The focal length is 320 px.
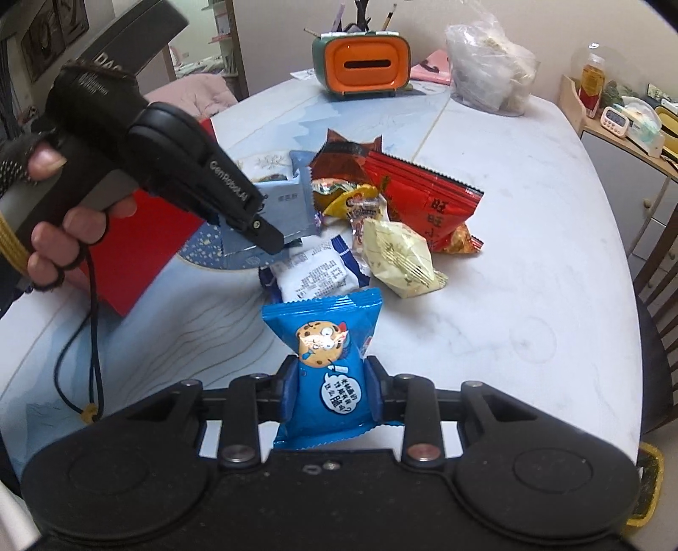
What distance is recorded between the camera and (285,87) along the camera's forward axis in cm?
69.7

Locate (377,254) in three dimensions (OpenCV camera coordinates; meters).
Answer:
(0.032, -0.025, 0.224)

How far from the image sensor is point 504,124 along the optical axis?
1.622ft

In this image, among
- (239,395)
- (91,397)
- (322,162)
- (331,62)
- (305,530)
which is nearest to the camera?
(305,530)

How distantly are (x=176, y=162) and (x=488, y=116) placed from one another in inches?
24.96

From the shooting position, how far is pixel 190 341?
239 millimetres

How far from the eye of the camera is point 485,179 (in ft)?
1.181

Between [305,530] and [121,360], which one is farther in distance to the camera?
[121,360]

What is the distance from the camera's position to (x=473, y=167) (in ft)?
1.242

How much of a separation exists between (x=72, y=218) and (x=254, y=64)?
1.377 metres

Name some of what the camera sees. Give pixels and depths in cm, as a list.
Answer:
- blue cookie packet [324, 360]: 12.8 cm

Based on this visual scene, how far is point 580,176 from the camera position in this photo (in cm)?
37.0

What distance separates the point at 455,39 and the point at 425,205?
56.1 centimetres

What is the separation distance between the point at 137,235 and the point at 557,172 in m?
0.564

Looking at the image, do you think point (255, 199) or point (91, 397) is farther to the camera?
point (91, 397)

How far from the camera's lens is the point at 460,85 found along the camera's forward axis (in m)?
0.544

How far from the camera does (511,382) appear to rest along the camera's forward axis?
7.68 inches

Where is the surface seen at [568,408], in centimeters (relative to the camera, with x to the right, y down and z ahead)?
(17.5, 8.9, 17.3)
